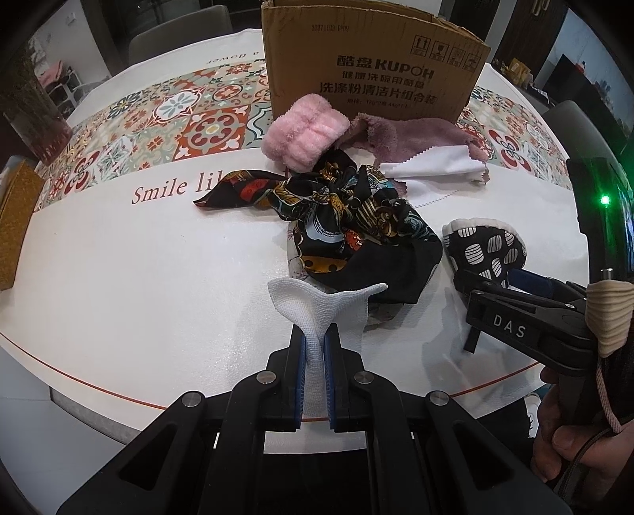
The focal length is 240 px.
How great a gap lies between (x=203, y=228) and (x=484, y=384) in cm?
30.4

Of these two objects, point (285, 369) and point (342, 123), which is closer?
point (285, 369)

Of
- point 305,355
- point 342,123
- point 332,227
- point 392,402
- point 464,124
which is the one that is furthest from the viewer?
point 464,124

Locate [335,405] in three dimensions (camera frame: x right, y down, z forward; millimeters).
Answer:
(7, 43, 69)

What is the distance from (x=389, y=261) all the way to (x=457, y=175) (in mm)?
163

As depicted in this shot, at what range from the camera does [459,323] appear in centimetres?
18.7

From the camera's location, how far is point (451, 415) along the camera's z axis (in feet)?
0.183

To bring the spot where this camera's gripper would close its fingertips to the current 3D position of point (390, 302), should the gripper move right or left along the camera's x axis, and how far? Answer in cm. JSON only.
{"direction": "right", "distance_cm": 5.1}

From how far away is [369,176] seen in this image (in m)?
0.178

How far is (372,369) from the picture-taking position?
0.176m

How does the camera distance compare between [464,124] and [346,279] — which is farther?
[464,124]

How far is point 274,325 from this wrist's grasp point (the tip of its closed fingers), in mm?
65

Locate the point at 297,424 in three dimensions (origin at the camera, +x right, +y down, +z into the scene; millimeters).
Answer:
(-5, 49, 66)

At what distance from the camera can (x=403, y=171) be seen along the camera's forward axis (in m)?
0.215

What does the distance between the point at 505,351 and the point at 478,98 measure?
1.580ft

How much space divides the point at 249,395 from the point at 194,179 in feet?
0.793

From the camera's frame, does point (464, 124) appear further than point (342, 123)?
Yes

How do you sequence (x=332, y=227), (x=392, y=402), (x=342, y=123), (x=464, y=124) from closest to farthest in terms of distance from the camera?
(x=392, y=402) < (x=332, y=227) < (x=342, y=123) < (x=464, y=124)

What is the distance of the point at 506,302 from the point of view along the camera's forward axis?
3.99 inches

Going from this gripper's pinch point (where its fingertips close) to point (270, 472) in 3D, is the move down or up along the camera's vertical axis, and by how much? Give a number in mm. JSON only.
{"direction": "down", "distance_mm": 124}

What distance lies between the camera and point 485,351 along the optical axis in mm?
178

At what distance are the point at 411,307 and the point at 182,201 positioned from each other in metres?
0.246

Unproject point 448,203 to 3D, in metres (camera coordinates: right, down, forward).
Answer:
(0.144, -0.072, 0.227)

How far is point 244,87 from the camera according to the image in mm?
295

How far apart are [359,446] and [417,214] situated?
194mm

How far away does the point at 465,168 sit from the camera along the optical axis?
8.29 inches

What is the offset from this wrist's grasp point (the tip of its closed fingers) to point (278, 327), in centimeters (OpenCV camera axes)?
(-2.7, 1.0, 5.5)
